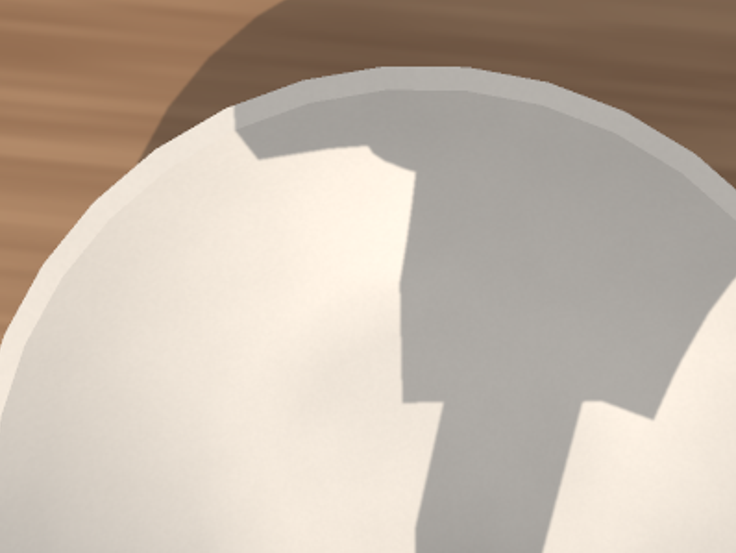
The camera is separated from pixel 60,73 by 0.125 meters.
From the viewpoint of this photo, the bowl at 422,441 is 0.111 meters away.
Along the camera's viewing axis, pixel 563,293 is 0.106 meters out.
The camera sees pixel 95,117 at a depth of 0.124 meters.
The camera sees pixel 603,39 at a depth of 0.112 meters.
